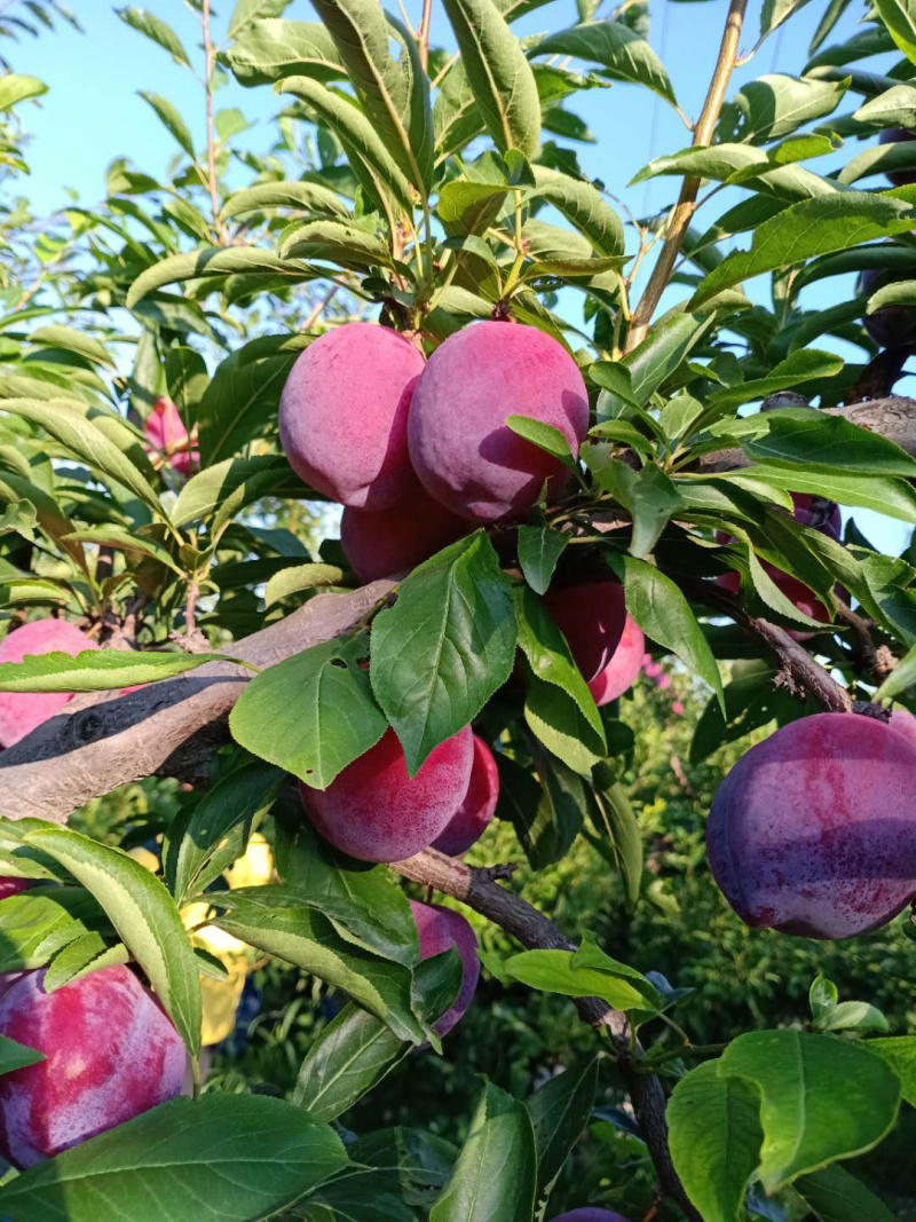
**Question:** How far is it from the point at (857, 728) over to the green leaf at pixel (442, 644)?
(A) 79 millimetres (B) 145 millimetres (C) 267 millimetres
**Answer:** B

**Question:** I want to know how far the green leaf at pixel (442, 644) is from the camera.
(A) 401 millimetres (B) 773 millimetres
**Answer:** A

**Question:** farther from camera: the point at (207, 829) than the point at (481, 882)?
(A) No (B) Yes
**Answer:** A

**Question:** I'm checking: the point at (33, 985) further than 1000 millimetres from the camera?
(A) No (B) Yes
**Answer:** A

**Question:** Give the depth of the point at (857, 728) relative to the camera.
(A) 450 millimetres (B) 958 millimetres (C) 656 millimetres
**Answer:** A

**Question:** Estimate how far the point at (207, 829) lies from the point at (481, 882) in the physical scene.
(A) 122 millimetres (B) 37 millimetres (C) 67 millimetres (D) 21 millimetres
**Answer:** A

